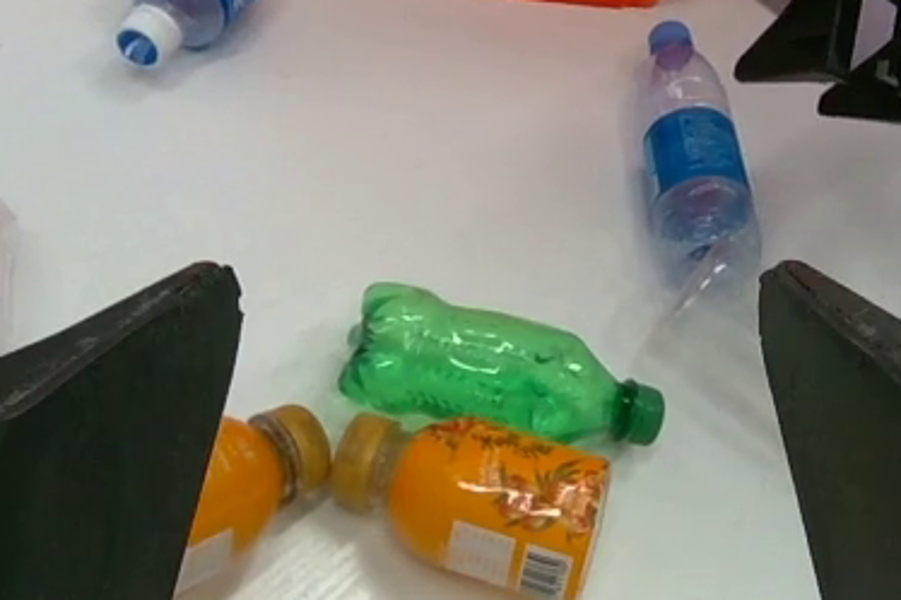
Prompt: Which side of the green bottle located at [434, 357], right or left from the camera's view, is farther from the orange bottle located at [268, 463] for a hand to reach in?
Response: right

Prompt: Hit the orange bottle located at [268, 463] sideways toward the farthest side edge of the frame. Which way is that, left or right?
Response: right

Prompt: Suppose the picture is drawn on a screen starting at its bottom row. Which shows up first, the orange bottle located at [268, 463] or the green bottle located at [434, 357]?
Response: the orange bottle

